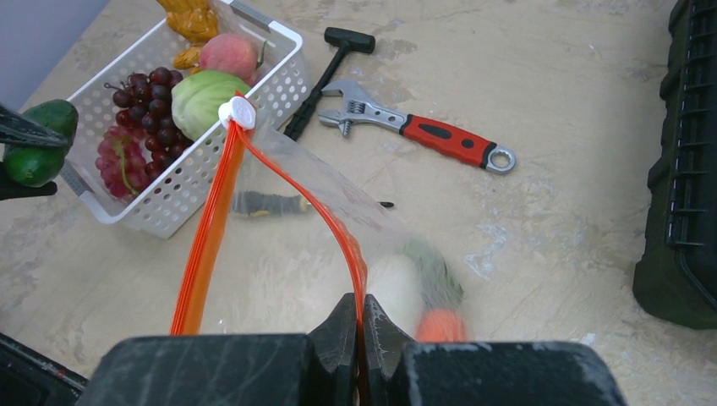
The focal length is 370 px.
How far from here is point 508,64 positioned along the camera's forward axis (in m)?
0.464

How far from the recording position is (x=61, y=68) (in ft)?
2.037

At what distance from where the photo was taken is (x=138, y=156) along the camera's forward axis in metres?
0.452

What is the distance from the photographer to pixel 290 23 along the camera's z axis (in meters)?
0.566

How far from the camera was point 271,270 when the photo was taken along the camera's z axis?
1.342ft

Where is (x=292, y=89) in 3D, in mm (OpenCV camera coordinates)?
(-90, -148, 458)

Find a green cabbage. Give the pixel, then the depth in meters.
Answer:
[202,100], 0.407 meters

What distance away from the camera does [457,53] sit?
19.09 inches

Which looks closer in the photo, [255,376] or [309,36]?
[255,376]

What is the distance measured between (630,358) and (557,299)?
7.2 centimetres

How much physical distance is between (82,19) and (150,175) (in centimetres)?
45.3

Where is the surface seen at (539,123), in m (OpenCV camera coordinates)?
(0.202, -0.098, 0.422)

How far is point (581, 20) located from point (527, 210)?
0.284 metres

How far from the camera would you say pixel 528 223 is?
1.237ft

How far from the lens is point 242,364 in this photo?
32 millimetres

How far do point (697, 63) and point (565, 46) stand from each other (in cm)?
18.6

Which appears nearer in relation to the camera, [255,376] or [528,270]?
[255,376]

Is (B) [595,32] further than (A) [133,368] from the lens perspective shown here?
Yes
